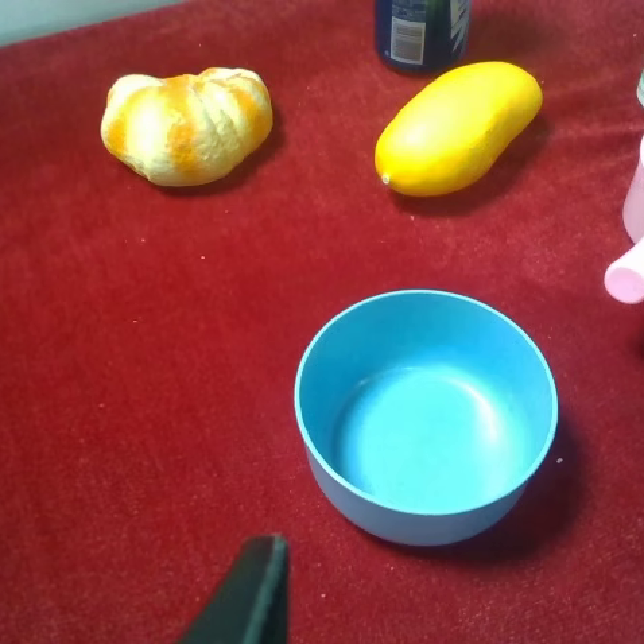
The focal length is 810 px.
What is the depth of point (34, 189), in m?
0.501
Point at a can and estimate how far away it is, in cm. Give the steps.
Pixel: (421, 34)
Edge pixels: (375, 36), (466, 36)
Size in pixels = 466 - 375 = 91 px
Real size ~ 6.1 cm
Distance from the camera = focal length * real size / size in pixels = 810 * 6.1 / 91 = 54.3 cm
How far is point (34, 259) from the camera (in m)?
0.468
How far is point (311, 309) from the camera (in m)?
0.444
